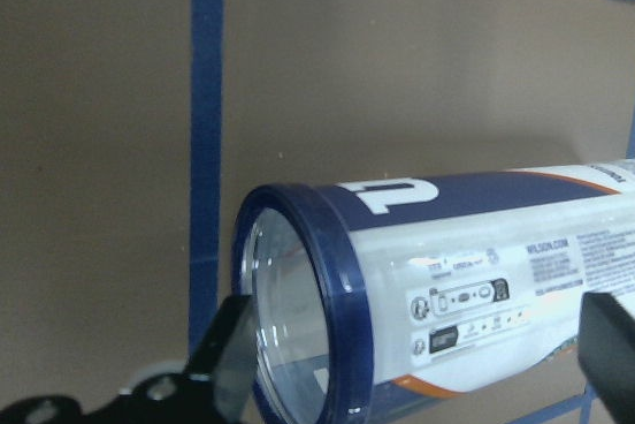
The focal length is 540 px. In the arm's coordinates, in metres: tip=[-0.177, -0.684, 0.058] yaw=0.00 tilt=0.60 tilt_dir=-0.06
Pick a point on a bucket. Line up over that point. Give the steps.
Bucket: pixel (495, 282)
Where the gripper would land: (416, 307)
Offset right in the image ≈ 0.016 m
Offset up in the image ≈ 0.010 m
Image right, in the arm's axes = (cos(yaw), sin(yaw)) = (cos(0.00), sin(0.00)) = (1.000, 0.000)
Image up, in the arm's axes = (-sin(yaw), cos(yaw)) = (0.000, 1.000)
Move = offset right × image right + offset up × image up = 0.016 × (1.000, 0.000) + 0.010 × (0.000, 1.000) = (0.016, 0.010) m
Target = tip + move = (-0.177, -0.684) + (0.016, 0.010) = (-0.161, -0.674) m
Distance to move = √(0.016² + 0.010²) = 0.019 m
Lined up before the move (within 0.02 m)? 0.019 < 0.02, so yes
